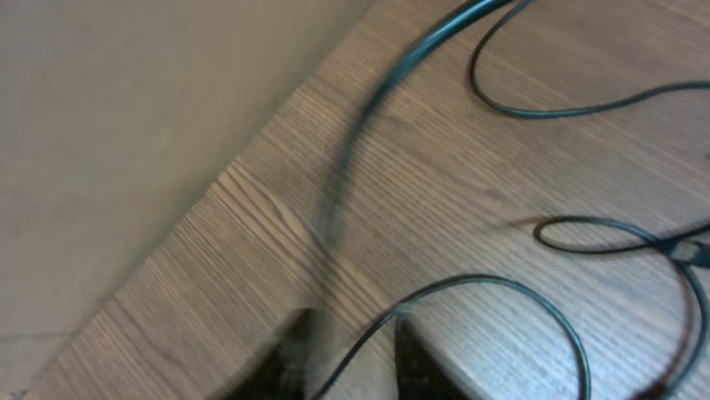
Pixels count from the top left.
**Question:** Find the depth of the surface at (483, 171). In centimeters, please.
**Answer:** About 29.4 centimeters

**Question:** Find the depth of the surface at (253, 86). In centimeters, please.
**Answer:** About 31.6 centimeters

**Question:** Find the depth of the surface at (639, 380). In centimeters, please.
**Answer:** About 23.9 centimeters

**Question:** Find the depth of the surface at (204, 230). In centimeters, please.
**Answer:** About 33.4 centimeters

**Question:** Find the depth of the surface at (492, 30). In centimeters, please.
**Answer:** About 32.2 centimeters

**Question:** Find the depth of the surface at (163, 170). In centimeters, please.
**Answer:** About 30.2 centimeters

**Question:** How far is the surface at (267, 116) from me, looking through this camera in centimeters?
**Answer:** About 34.5 centimeters

